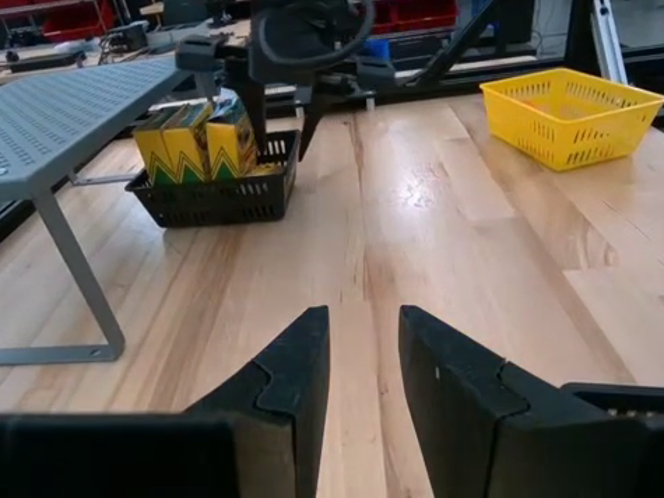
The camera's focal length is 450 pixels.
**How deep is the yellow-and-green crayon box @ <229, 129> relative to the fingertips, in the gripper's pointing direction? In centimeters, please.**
30.8 centimeters

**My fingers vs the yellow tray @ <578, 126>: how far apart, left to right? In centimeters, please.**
22.1 centimeters right

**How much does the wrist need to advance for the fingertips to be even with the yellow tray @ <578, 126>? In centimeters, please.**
33.1 centimeters

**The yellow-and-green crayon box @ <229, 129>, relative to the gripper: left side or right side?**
left

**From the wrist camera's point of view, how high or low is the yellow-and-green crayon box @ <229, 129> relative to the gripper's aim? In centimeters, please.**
2.0 centimeters up

